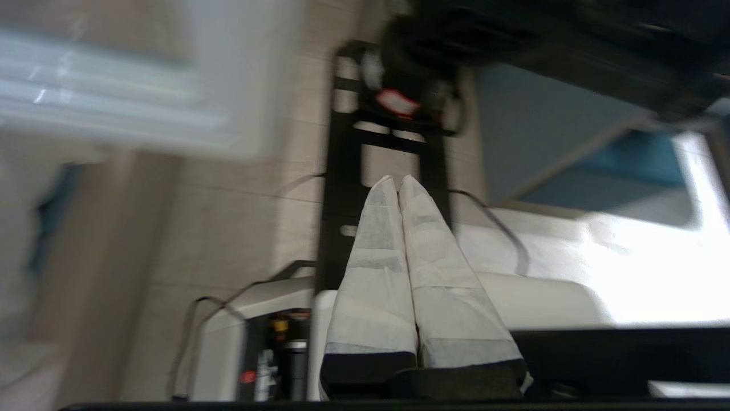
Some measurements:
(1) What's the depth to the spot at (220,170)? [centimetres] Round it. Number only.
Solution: 126
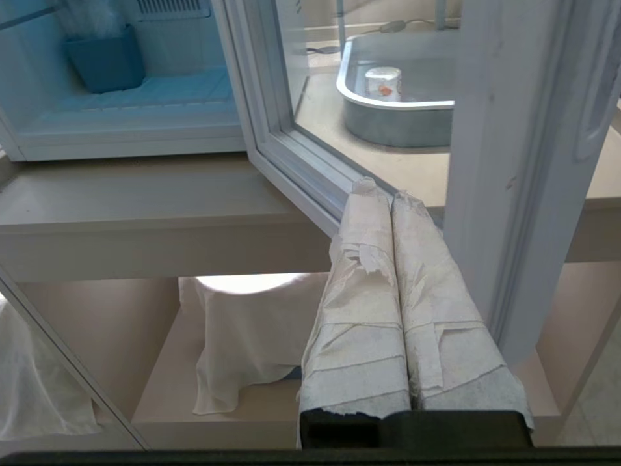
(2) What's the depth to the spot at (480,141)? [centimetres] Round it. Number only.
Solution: 19
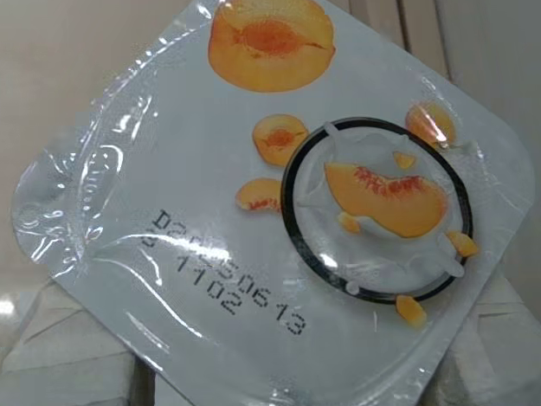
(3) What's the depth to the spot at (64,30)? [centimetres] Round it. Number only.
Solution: 30
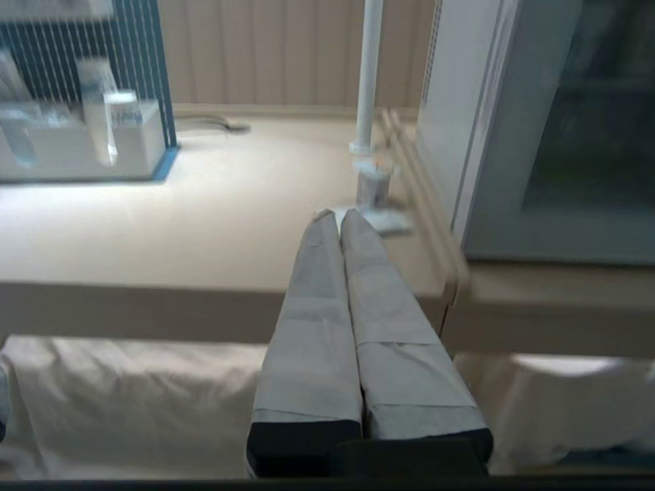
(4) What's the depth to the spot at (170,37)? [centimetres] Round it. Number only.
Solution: 100
